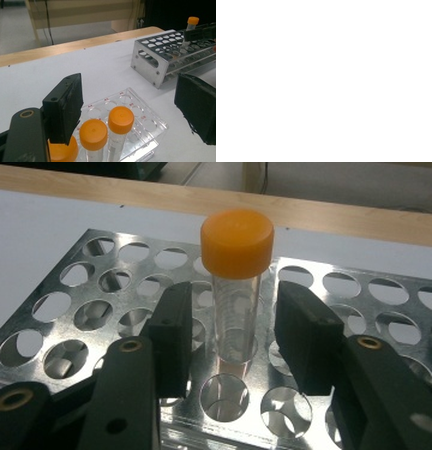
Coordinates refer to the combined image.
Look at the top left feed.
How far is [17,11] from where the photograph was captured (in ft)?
9.70

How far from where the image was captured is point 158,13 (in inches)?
52.67

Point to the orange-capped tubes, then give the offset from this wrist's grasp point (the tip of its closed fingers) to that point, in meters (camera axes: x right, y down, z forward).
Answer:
[119,127], offset (-0.005, 0.034, 0.001)

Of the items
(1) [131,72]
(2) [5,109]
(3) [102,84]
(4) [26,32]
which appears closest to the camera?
(2) [5,109]

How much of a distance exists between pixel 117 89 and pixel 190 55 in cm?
17.2

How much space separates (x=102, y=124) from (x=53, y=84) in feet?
0.79

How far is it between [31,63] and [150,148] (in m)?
0.34

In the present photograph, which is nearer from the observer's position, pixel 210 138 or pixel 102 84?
pixel 210 138

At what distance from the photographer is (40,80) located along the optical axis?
0.33 metres

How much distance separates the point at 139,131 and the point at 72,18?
1.54 m

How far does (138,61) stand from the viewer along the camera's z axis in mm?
349

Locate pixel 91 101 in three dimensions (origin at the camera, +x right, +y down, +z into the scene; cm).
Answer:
(-3.2, 4.0, 28.9)

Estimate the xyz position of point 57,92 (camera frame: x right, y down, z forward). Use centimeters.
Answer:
(-2.6, 0.6, 7.5)

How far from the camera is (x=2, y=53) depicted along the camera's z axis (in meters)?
1.72

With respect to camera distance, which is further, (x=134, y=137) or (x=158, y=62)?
(x=158, y=62)

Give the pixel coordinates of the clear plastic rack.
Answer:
[142, 117]

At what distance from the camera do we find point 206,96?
72mm

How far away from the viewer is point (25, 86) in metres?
0.31

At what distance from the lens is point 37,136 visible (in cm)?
5.3
